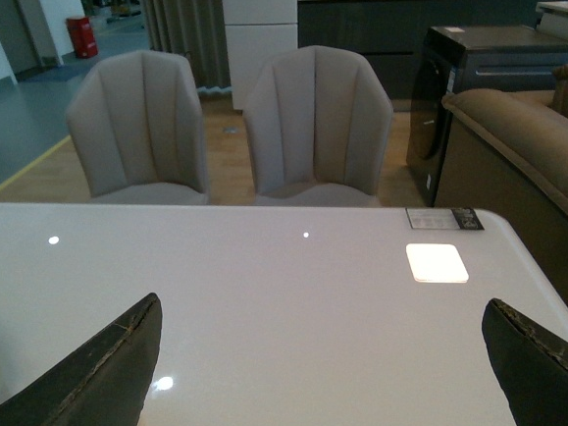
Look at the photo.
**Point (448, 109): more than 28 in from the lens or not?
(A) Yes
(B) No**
(A) Yes

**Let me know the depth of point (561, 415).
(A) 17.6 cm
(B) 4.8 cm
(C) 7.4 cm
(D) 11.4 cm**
(C) 7.4 cm

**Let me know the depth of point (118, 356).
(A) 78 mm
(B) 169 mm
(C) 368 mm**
(A) 78 mm

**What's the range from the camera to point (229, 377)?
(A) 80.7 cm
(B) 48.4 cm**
(B) 48.4 cm

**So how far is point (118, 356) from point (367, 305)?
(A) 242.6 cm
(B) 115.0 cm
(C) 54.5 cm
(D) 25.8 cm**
(C) 54.5 cm

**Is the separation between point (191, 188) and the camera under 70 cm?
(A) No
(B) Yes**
(A) No

